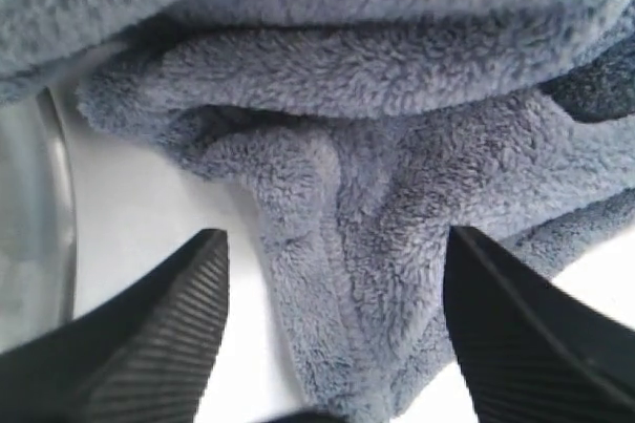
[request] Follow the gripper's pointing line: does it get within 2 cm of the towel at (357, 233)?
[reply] Yes.
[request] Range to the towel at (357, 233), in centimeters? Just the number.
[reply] 15.1
